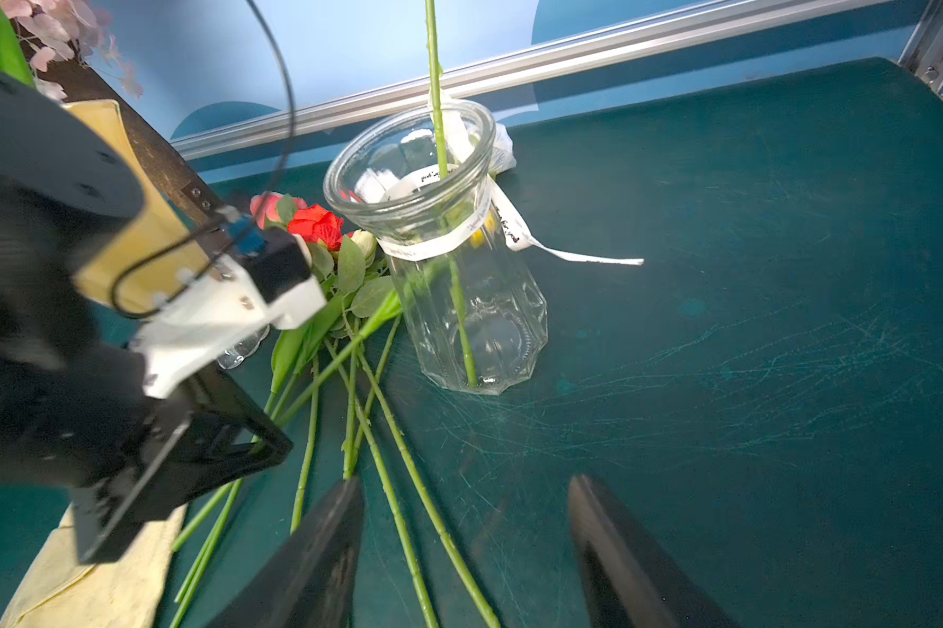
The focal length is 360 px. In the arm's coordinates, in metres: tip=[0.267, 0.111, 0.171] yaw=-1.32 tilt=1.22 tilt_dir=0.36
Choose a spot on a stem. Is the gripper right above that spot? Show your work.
Stem: at (480, 601)
Going straight down, the gripper lands at: (535, 585)
Error right in the image ≈ -0.033 m
Error up in the image ≈ -0.007 m
Image right, in the arm's axes = (cos(yaw), sin(yaw)) = (cos(-1.32), sin(-1.32)) = (0.248, -0.969)
Image up, in the arm's axes = (-sin(yaw), cos(yaw)) = (0.969, 0.248)
Move = error right × image right + error up × image up = -0.033 × (0.248, -0.969) + (-0.007) × (0.969, 0.248) = (-0.015, 0.030) m
Target = tip + move = (0.267, 0.111) + (-0.015, 0.030) = (0.252, 0.141) m
Length of the move = √((-0.015)² + 0.030²) = 0.034 m
Lined up (within 0.02 m)? 0.034 ≥ 0.02, so no
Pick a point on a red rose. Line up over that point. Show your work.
Red rose: at (314, 223)
Going straight down, the gripper lands at: (535, 585)
Error right in the image ≈ -0.210 m
Error up in the image ≈ 0.324 m
Image right, in the arm's axes = (cos(yaw), sin(yaw)) = (cos(-1.32), sin(-1.32)) = (0.248, -0.969)
Image up, in the arm's axes = (-sin(yaw), cos(yaw)) = (0.969, 0.248)
Move = error right × image right + error up × image up = -0.210 × (0.248, -0.969) + 0.324 × (0.969, 0.248) = (0.262, 0.284) m
Target = tip + move = (0.267, 0.111) + (0.262, 0.284) = (0.529, 0.395) m
Length of the move = √(0.262² + 0.284²) = 0.386 m
Already lined up (within 0.02 m)? 0.386 ≥ 0.02, so no
